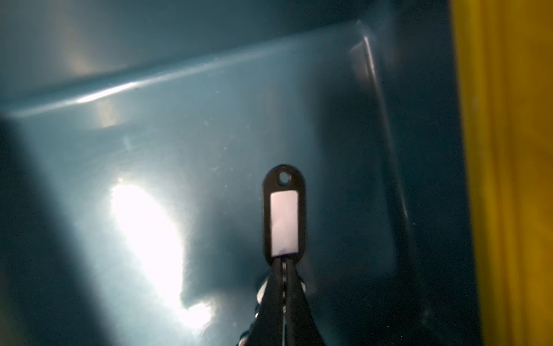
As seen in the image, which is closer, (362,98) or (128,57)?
(128,57)

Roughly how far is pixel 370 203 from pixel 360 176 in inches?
0.65

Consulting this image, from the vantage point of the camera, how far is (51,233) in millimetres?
76

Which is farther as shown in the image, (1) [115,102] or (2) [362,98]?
(2) [362,98]

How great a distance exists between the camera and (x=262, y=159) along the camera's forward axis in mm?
96

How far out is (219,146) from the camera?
0.093 meters

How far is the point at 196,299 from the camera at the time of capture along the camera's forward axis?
9.6cm

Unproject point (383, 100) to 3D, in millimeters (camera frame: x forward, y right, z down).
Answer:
(107, 60, -34)

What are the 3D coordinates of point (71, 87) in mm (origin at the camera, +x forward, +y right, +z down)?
(76, -81, -29)

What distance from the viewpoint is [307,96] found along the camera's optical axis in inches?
3.89

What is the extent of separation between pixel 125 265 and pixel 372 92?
14.8 centimetres

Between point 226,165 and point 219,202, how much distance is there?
0.058 ft

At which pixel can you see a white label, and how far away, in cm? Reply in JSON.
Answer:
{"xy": [284, 221], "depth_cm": 9.3}

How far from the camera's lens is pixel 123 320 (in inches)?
3.50

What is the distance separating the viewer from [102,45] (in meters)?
0.068

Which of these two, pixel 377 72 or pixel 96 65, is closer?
pixel 96 65

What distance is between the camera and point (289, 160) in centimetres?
9.9

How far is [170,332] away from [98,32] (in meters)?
0.120
